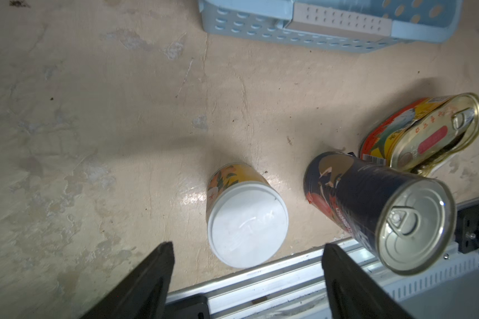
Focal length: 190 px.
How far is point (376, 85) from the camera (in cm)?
23.9
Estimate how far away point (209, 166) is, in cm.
20.4
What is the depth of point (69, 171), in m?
0.174
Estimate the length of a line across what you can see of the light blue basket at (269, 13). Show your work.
Physical size ~ 20.6 cm
Opposite edges: (202, 18), (459, 18)
Apparent size = 459 - 202 = 257 px
